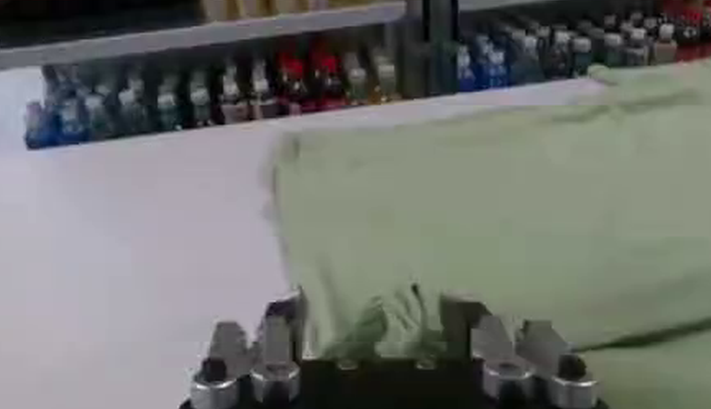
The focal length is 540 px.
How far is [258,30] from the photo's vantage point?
44.23 inches

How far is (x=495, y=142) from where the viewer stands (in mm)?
440

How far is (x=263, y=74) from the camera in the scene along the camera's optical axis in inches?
49.77

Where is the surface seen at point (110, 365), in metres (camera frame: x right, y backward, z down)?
(-0.126, -0.280, 0.083)

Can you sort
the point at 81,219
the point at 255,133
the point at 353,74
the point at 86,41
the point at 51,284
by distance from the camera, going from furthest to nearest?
the point at 353,74
the point at 86,41
the point at 255,133
the point at 81,219
the point at 51,284

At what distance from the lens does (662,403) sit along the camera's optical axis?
233 mm

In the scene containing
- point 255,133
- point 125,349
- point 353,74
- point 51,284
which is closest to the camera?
point 125,349

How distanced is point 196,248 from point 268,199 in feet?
0.22

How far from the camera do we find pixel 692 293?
0.29 metres

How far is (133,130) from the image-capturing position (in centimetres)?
120.1

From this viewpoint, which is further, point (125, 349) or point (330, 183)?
point (330, 183)

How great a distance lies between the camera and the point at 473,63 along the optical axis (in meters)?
1.32

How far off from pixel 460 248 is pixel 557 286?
0.201 feet

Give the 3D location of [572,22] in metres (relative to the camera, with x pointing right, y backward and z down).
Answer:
(0.581, -1.440, -0.490)

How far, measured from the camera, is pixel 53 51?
3.473 ft

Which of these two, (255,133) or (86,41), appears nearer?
(255,133)

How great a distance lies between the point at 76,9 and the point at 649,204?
44.20 inches

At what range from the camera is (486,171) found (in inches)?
16.00

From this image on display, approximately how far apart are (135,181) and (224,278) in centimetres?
15.5

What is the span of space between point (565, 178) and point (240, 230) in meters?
0.23

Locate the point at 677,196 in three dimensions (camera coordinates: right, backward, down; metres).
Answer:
(0.215, -0.365, -0.006)

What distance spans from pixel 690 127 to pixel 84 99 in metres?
1.19
